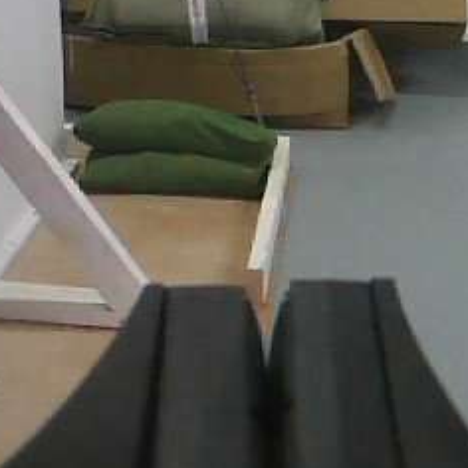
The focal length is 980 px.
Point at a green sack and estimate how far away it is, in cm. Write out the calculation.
Position in the image: (133, 123)
Endpoints: (80, 120), (274, 138)
Size in pixels = sqrt((274 - 80)^2 + (138 - 120)^2) = 195 px
Actual size: about 45.0 cm
Depth = focal length * actual size / size in pixels = 980 * 45.0 / 195 = 226.2 cm
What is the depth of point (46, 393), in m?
1.596
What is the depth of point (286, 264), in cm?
202.8
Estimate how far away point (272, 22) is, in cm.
259.9
